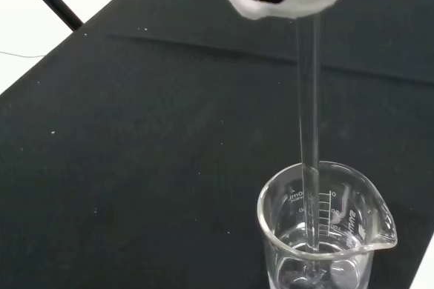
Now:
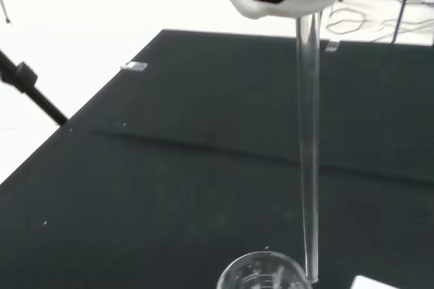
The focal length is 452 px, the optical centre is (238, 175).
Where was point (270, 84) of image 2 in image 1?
out of view
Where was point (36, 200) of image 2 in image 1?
[43, 109]
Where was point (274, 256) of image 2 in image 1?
[336, 168]
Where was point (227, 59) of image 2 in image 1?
out of view
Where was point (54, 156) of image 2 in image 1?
[65, 62]
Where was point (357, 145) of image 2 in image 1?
[428, 54]
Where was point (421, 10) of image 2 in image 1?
out of view
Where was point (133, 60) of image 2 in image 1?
out of view
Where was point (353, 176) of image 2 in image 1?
[424, 89]
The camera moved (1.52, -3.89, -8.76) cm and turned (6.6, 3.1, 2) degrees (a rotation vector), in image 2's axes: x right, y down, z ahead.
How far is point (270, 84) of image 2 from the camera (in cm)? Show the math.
Same point in image 1: out of view, so can't triangulate
Depth ≈ 72.1 cm
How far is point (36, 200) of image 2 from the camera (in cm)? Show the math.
Same point in image 1: (43, 109)
Lens distortion: small
Without the rotation = (43, 109) rotated by (-6.6, -3.1, -2) degrees = (14, 168)
Disparity in y = 168 − 200 = -32 px
Pixels from centre = 168 − 175 = -7 px
Depth = (focal length × move down − pixels from centre × move ahead) ÷ disparity = (452 × (-3.89) − (-7) × (-8.76)) ÷ (-32) = (-1758.28 − 61.32) ÷ (-32) = -1819.6 ÷ (-32) = 56.9 cm
